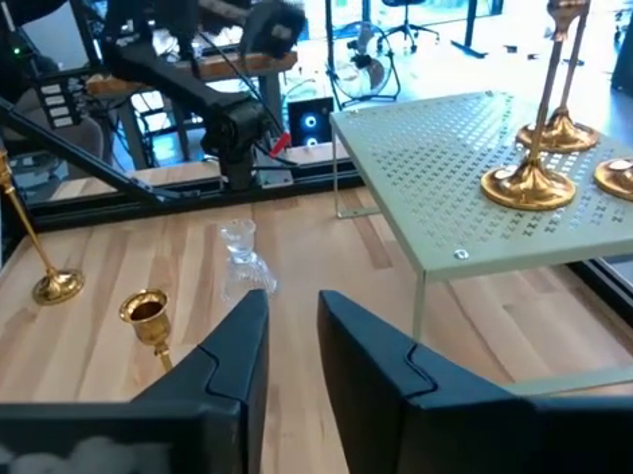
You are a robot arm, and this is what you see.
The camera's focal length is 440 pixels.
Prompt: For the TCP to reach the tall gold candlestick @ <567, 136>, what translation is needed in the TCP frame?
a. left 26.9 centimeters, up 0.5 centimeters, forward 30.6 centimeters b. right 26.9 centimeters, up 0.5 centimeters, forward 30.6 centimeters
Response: b. right 26.9 centimeters, up 0.5 centimeters, forward 30.6 centimeters

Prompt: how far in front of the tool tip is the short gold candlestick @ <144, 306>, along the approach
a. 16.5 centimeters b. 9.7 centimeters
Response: a. 16.5 centimeters

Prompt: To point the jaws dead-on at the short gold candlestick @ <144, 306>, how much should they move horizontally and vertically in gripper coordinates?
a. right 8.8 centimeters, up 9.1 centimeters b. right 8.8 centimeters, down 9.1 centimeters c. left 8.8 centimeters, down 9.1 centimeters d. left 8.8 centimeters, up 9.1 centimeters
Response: c. left 8.8 centimeters, down 9.1 centimeters

